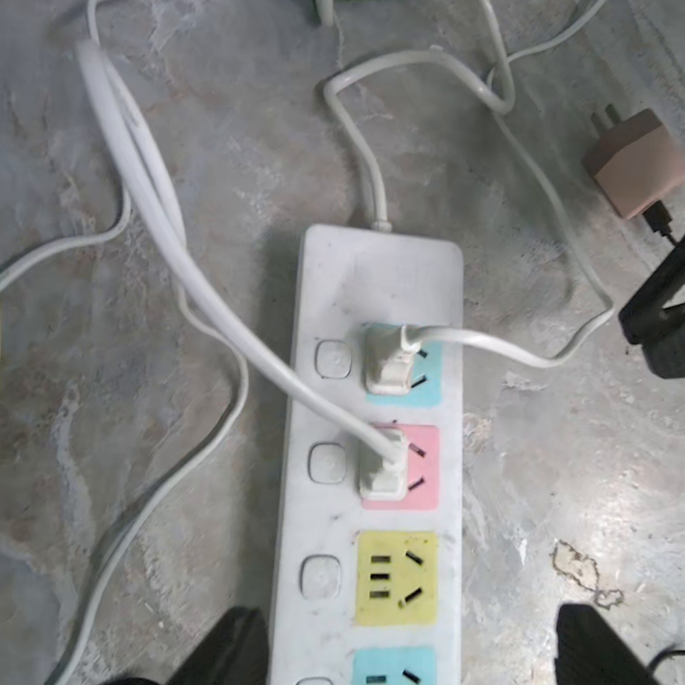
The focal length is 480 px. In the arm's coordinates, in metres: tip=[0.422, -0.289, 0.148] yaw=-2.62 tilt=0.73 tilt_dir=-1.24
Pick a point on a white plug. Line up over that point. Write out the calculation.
White plug: at (383, 476)
Going straight down, the gripper lands at: (367, 555)
Gap right in the image ~ 0.005 m
Gap up in the image ~ 0.028 m
Image right, in the arm's axes = (cos(yaw), sin(yaw)) = (cos(-2.62), sin(-2.62)) = (-0.867, -0.498)
Image up, in the arm's axes = (-sin(yaw), cos(yaw)) = (0.498, -0.867)
Move = gap right * image right + gap up * image up = 0.005 * (-0.867, -0.498) + 0.028 * (0.498, -0.867) = (0.010, -0.027) m
Goal = tip + move = (0.422, -0.289) + (0.010, -0.027) = (0.432, -0.316) m
Distance to move = sqrt(0.010**2 + (-0.027)**2) = 0.029 m
Already lined up (within 0.02 m)? 0.029 >= 0.02, so no
